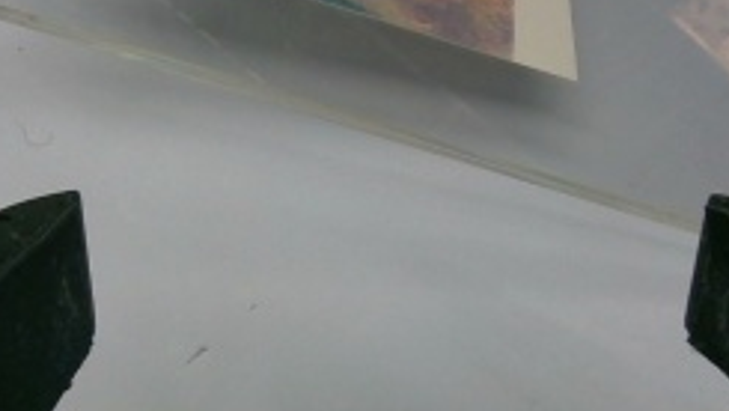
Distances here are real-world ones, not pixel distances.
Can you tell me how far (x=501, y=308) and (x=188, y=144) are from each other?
113 millimetres

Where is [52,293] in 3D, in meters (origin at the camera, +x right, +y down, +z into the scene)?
(-0.038, 0.011, 0.076)

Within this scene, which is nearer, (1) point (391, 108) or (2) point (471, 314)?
(2) point (471, 314)

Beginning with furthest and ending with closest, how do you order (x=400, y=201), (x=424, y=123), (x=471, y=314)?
(x=424, y=123) → (x=400, y=201) → (x=471, y=314)

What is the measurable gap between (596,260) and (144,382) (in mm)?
133

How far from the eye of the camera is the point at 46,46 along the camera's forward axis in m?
0.242

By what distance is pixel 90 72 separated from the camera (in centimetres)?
23.5

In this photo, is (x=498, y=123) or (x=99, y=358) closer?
(x=99, y=358)

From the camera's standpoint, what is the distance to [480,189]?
0.214 meters

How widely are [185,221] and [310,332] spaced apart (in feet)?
0.173

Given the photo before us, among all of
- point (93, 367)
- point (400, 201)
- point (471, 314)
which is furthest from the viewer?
point (400, 201)

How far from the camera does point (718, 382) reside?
17.7 centimetres

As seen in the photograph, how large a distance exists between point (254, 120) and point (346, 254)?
65 mm

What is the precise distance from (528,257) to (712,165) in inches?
3.34

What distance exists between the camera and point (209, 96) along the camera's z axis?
231mm

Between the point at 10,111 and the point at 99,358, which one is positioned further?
the point at 10,111

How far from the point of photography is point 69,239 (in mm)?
80

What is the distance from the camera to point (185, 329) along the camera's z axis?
17.1 centimetres

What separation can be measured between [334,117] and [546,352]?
0.103 metres

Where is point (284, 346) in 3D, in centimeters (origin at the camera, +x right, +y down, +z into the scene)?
(-2.1, 3.7, 17.1)

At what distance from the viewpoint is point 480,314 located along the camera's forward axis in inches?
7.20

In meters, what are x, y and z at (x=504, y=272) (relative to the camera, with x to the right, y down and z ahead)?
(0.041, 0.019, 0.193)

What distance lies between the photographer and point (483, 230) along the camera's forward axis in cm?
20.3
